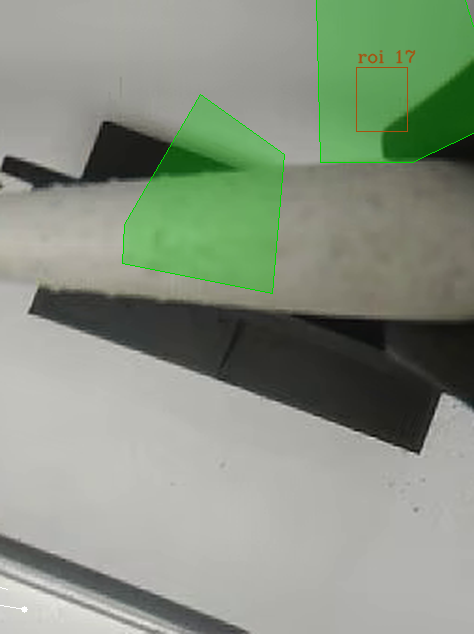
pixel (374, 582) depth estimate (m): 0.366
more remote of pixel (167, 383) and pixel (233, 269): pixel (167, 383)
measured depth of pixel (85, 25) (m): 0.350
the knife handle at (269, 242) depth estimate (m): 0.102
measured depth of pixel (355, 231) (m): 0.098
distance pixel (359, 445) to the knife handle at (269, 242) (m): 0.271
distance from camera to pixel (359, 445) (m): 0.363
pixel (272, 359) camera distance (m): 0.358
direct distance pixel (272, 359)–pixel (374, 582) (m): 0.094
